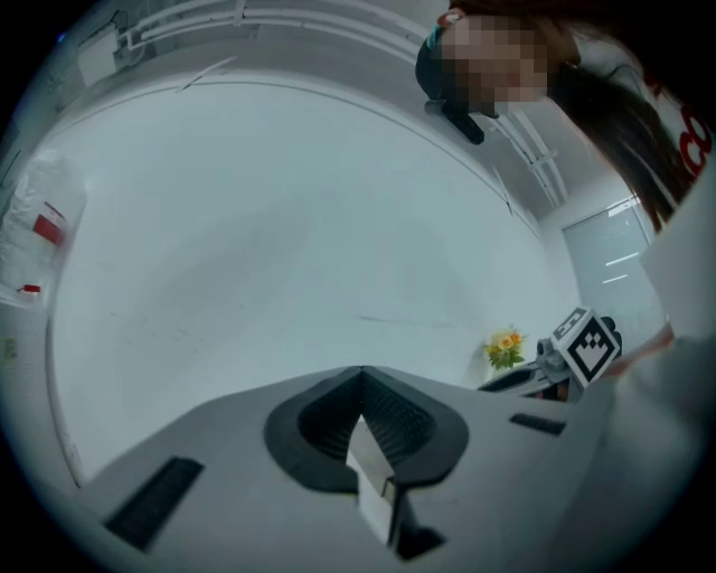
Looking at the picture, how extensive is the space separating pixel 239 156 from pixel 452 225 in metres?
0.790

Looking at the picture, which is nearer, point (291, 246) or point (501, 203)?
point (291, 246)

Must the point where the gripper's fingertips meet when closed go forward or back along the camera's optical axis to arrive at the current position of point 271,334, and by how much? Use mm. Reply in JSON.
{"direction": "forward", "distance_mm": 209}

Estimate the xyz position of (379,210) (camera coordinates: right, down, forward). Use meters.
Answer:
(0.063, -0.229, 0.493)

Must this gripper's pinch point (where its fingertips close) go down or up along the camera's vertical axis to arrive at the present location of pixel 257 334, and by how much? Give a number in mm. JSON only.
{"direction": "down", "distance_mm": 47}

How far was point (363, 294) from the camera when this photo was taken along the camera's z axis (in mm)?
413

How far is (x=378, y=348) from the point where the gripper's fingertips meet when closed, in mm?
309

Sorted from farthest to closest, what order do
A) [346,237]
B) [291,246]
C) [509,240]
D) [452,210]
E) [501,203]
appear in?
[501,203] → [509,240] → [452,210] → [346,237] → [291,246]

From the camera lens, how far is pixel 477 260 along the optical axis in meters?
0.641

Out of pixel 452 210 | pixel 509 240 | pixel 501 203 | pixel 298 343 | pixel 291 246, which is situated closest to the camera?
pixel 298 343

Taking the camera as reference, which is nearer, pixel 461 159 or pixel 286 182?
pixel 286 182

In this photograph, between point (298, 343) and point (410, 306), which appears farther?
point (410, 306)

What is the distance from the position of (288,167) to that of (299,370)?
53.8cm

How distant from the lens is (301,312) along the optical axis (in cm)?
35.1

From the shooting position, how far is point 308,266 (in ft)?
1.240

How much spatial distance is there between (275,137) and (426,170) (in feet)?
2.085

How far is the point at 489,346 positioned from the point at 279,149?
3.188 ft

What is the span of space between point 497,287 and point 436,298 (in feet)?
1.456

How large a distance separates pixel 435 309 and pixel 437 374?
19.9cm

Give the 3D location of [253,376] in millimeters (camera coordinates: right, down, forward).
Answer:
(-215, 186, 287)

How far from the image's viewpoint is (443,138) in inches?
37.21

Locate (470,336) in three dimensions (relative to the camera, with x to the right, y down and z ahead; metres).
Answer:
(0.398, 0.183, 0.529)

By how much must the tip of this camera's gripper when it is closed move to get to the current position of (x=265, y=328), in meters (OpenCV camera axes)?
(-0.201, 0.036, 0.208)

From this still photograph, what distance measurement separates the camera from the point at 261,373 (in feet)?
0.966

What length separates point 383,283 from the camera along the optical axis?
17.35 inches

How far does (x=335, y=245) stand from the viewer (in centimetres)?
41.3

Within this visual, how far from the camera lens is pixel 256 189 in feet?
1.199
